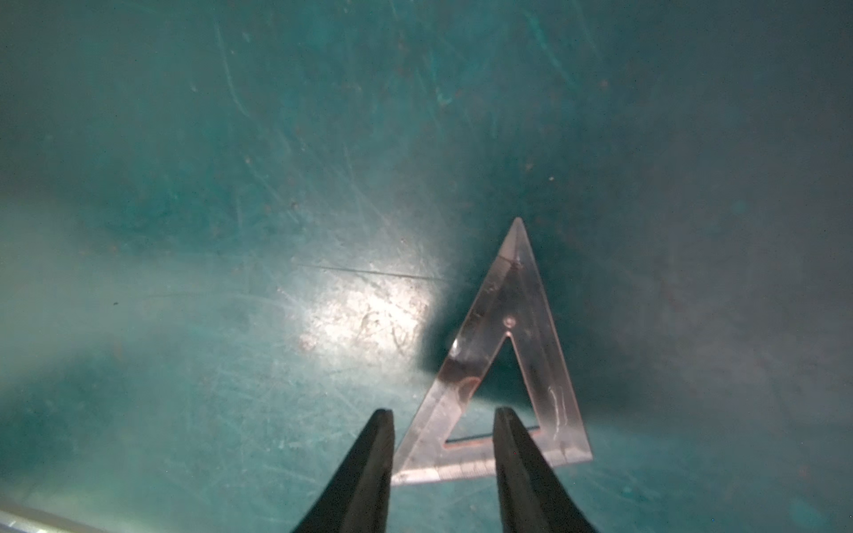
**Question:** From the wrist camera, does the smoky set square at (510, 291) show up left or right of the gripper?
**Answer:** right

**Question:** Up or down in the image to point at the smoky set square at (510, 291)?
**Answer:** up

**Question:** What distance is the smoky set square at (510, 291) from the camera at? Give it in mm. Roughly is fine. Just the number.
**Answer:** 108

